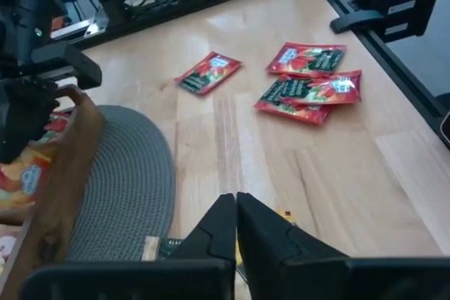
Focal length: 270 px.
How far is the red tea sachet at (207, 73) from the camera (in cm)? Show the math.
Real size: about 7.5 cm
Edge pixels: (187, 89), (229, 57)
Size in the image = sqrt((229 - 187)^2 + (89 - 57)^2) = 53 px
Distance from the camera = focal length * real size / size in the image = 270 * 7.5 / 53 = 38.2 cm
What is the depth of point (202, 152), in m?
0.28
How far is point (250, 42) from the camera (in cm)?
38.7
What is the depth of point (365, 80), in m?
0.27
